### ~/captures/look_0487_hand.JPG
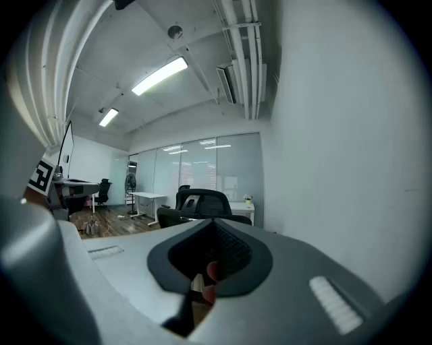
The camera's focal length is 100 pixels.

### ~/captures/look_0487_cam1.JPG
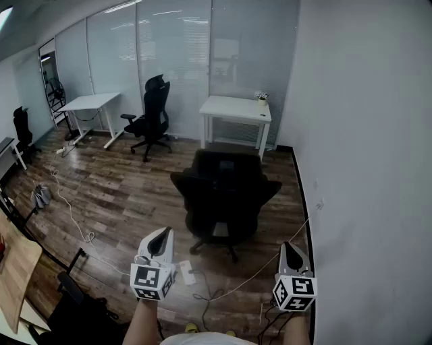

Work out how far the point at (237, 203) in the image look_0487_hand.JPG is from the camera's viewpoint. about 1.96 meters
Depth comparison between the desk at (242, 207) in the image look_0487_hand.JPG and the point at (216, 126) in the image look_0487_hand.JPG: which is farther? the point at (216, 126) in the image look_0487_hand.JPG
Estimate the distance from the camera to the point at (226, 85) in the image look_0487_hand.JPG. about 1.49 meters
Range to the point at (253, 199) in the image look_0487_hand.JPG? about 2.04 meters
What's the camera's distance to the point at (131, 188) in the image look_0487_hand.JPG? about 2.94 meters
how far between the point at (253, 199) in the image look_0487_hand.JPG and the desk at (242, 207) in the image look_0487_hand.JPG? about 0.52 meters
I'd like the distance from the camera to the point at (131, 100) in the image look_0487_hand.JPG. about 1.99 meters
